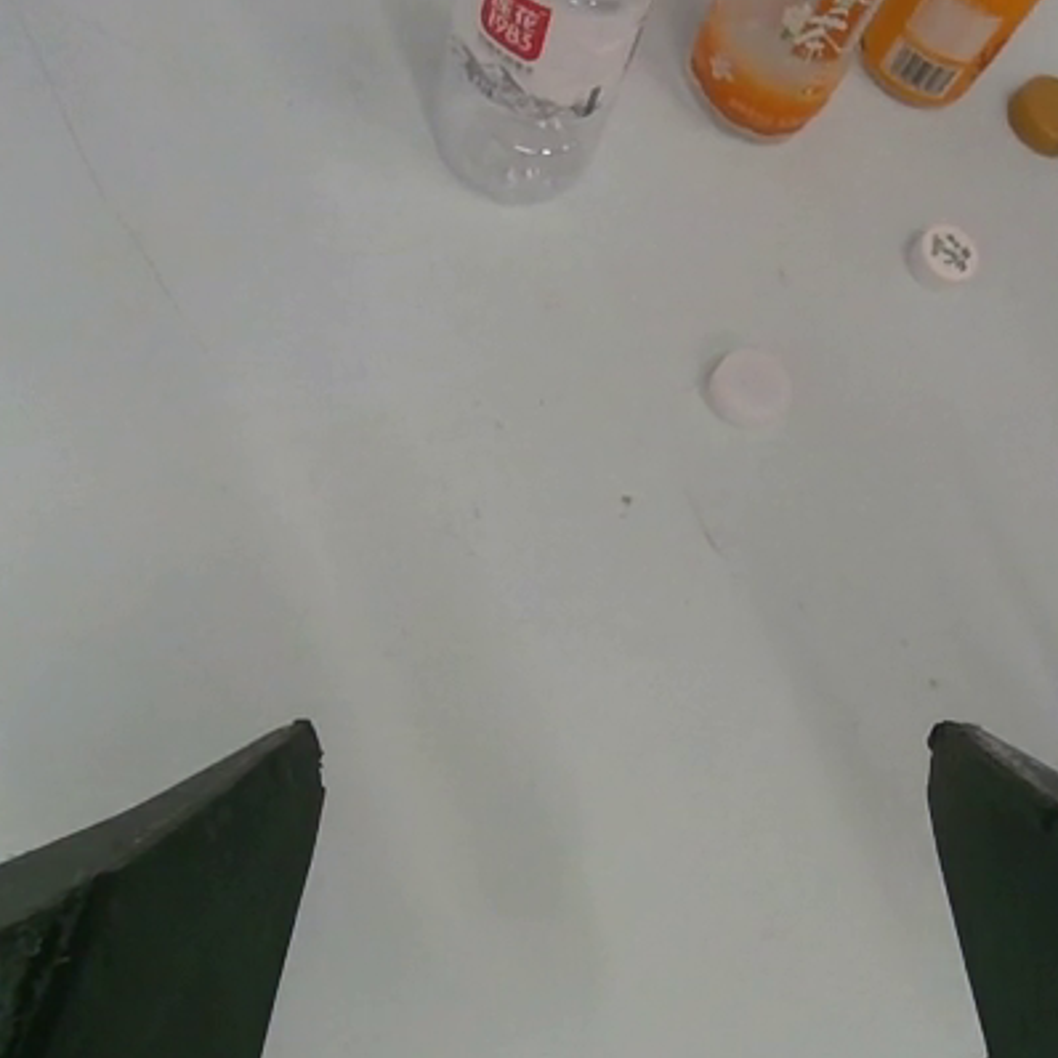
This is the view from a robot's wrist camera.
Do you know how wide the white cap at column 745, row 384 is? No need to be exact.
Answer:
4 centimeters
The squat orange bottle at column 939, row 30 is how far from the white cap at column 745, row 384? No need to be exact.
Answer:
19 centimeters
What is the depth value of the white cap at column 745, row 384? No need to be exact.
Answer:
43 centimeters
